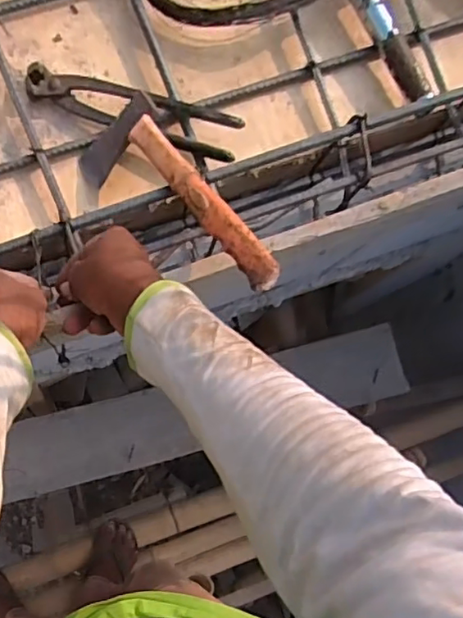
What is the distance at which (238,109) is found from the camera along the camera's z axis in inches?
28.49

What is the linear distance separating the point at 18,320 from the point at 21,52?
376 mm

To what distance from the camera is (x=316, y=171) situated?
2.529 feet

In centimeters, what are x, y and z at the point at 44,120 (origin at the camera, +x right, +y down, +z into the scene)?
(-20.6, -19.1, 66.2)

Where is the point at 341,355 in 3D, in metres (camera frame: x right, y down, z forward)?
(0.255, 0.131, 1.434)

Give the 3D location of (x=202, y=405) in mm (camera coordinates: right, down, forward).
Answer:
(-19, 66, 370)

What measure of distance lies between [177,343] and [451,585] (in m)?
0.23

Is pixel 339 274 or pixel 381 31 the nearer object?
pixel 381 31

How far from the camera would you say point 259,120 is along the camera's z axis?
0.72m

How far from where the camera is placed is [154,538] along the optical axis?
1.23 m

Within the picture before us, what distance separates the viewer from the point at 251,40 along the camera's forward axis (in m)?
0.74

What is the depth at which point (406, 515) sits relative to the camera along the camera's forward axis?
0.891 feet

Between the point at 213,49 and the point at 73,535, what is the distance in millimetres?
983

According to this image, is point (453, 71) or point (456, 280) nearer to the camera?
point (453, 71)

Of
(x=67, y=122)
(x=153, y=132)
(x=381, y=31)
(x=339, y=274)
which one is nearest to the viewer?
(x=153, y=132)

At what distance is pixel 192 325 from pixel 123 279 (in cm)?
7.2

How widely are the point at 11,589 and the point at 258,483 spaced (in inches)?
42.60

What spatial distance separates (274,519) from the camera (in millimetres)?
317

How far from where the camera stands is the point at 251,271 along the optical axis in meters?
0.52

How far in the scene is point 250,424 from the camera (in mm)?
338

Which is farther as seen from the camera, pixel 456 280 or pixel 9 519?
pixel 456 280

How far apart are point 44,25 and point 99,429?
79.5 centimetres

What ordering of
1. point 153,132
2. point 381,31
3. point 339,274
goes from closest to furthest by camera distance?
point 153,132 → point 381,31 → point 339,274
